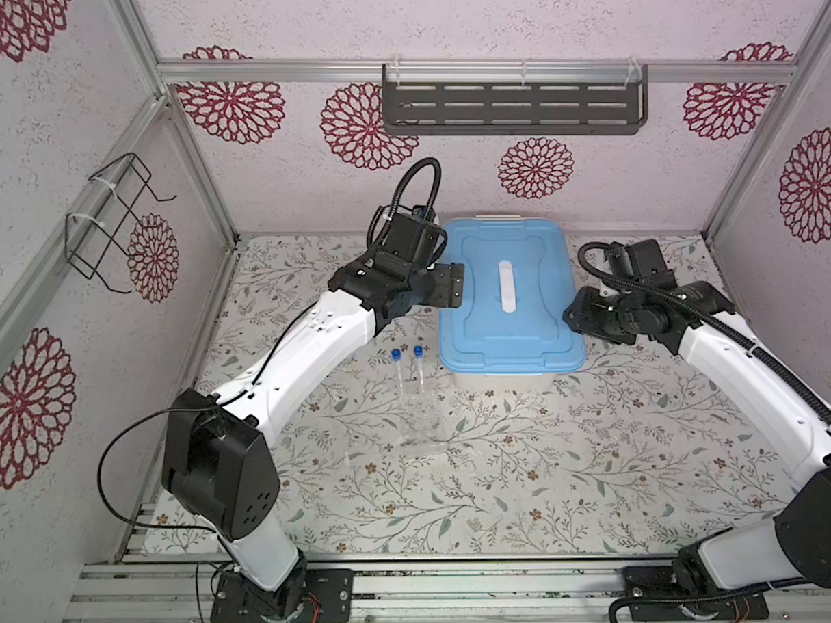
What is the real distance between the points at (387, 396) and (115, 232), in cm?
53.0
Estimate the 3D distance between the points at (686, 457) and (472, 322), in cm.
44.7
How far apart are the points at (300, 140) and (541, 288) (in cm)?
59.8
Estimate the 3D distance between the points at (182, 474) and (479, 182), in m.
0.881
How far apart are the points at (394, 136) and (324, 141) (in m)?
0.149
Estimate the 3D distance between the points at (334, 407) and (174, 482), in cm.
48.2
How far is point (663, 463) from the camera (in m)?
0.888
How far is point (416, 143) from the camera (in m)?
1.099
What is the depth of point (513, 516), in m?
0.831
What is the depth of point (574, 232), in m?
1.280
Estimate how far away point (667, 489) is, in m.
0.860
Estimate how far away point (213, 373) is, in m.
1.001
